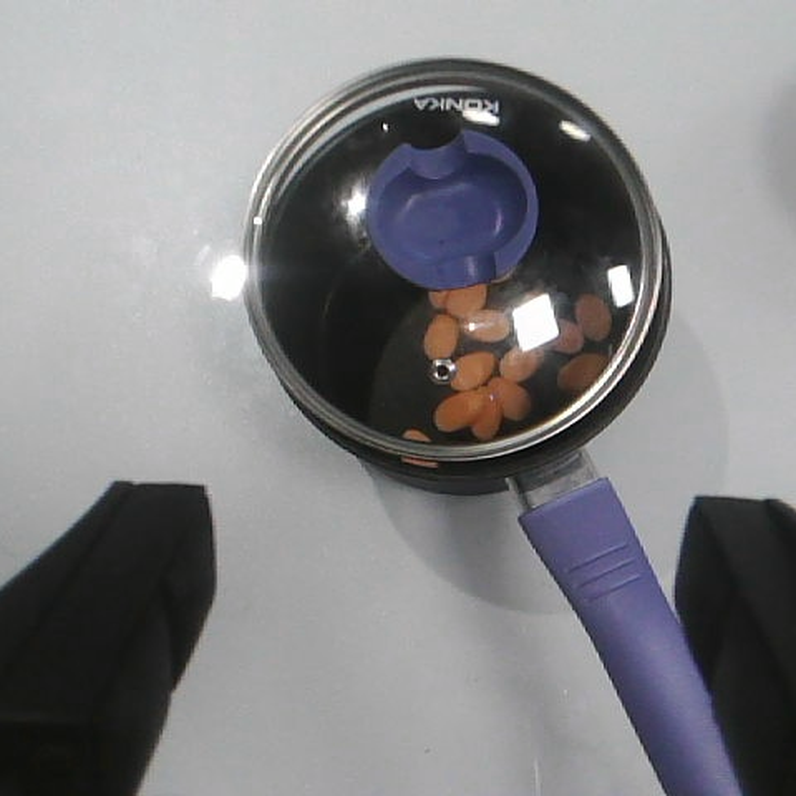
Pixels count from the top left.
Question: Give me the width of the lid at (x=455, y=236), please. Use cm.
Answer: 17.0 centimeters

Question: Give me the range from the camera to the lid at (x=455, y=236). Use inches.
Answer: 11.4 inches

